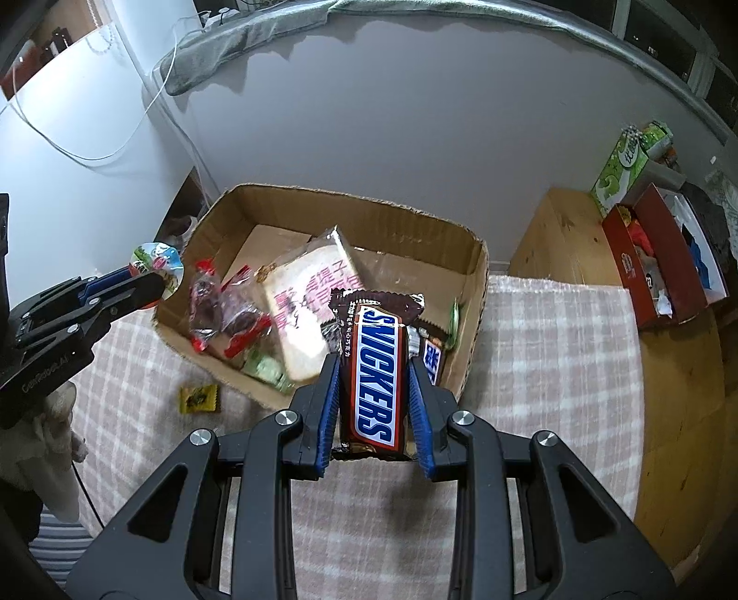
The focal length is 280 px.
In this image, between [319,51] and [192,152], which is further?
[192,152]

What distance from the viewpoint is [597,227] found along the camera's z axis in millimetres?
543

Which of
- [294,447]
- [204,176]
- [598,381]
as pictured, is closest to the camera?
[294,447]

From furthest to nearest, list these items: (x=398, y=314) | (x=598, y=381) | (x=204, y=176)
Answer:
(x=204, y=176)
(x=598, y=381)
(x=398, y=314)

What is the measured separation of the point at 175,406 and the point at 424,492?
0.251 meters

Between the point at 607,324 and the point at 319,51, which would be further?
the point at 319,51

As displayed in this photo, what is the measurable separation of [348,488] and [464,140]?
641 millimetres

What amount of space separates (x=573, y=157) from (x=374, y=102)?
0.490m

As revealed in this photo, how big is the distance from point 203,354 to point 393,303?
18.6 cm

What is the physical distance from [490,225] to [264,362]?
0.761 metres

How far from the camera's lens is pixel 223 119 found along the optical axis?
0.503 m

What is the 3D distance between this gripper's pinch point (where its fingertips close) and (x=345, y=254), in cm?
11.6

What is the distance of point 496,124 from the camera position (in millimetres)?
484

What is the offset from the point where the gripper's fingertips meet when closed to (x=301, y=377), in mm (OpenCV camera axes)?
(-51, 25, 64)

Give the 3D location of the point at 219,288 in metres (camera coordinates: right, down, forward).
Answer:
(-0.133, -0.003, 0.227)

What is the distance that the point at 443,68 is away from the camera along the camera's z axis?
391 millimetres

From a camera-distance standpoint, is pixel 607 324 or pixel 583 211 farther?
pixel 583 211

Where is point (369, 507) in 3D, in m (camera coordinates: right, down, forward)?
(-0.001, 0.172, 0.179)

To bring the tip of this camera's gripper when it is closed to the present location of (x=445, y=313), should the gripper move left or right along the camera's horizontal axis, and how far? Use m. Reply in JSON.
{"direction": "right", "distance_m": 0.063}

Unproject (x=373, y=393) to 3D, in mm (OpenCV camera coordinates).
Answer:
(1, 38, 102)

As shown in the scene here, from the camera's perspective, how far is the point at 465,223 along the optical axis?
0.790m

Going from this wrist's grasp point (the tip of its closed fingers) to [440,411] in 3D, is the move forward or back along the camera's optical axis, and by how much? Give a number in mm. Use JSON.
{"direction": "back", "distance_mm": 45}

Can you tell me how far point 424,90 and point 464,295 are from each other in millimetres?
443

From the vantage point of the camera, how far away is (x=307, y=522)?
0.175 meters

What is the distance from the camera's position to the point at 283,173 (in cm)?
66.7

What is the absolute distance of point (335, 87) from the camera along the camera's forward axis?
0.448 m

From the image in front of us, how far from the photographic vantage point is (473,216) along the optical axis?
0.759 metres
